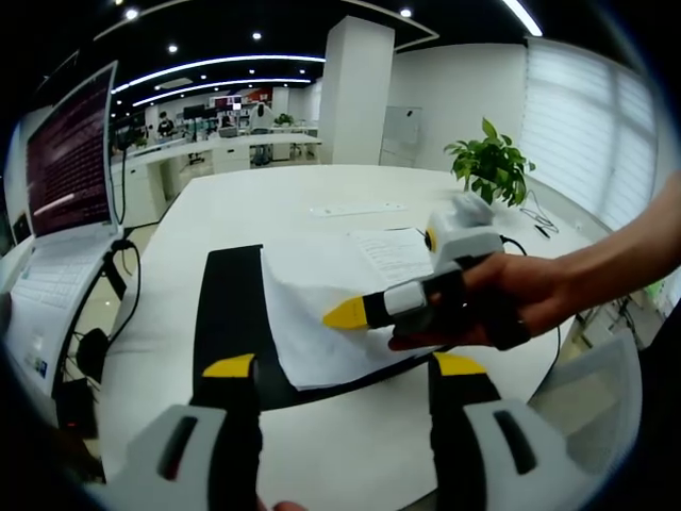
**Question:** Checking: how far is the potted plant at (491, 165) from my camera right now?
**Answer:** approx. 0.692 m

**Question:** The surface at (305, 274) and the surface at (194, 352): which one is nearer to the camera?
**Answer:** the surface at (194, 352)

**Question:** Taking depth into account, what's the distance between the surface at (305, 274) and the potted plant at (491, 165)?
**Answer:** approx. 0.818 m

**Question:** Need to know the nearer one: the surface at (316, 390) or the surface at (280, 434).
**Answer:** the surface at (280, 434)

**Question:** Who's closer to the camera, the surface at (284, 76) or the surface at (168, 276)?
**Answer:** the surface at (168, 276)

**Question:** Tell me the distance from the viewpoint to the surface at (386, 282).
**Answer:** approx. 0.363 m

